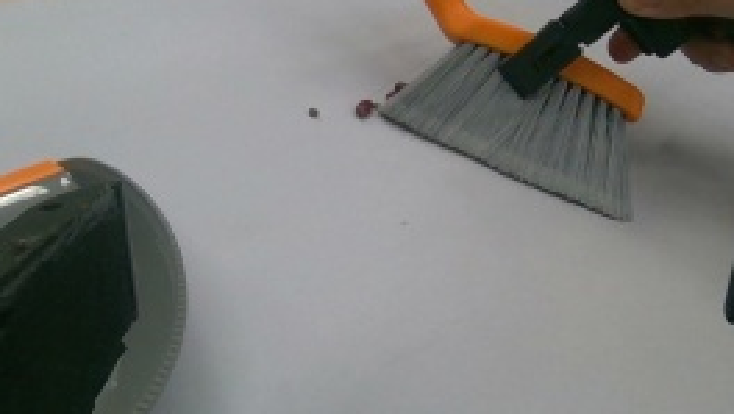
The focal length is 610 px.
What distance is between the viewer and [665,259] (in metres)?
0.292

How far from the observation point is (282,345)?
216 mm

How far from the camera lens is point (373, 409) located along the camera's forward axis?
0.203 metres

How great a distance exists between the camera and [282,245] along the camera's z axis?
0.830 ft

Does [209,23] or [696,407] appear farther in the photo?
[209,23]

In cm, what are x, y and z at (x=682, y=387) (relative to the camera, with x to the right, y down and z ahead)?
(12.2, 7.0, 23.3)

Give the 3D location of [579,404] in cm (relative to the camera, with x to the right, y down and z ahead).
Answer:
(7.7, 7.1, 21.9)

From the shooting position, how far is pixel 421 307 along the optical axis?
0.791 ft

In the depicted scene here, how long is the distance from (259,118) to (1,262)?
0.262 m

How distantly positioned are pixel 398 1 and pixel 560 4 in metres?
0.169

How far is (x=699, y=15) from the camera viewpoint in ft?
0.912

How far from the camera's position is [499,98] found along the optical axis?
33.6cm

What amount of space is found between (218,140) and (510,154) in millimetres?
154

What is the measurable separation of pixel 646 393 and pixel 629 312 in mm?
41

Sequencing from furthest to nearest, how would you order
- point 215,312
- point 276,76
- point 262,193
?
1. point 276,76
2. point 262,193
3. point 215,312

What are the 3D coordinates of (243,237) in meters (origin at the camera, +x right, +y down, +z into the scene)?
(-0.052, 0.013, 0.253)

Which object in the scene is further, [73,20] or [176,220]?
[73,20]

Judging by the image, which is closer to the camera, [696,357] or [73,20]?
[696,357]

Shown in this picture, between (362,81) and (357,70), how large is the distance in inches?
0.60

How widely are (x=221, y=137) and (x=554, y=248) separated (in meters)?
0.171

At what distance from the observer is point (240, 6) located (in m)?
0.426

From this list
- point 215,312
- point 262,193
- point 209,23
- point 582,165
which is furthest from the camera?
point 209,23

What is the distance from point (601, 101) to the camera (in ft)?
1.095
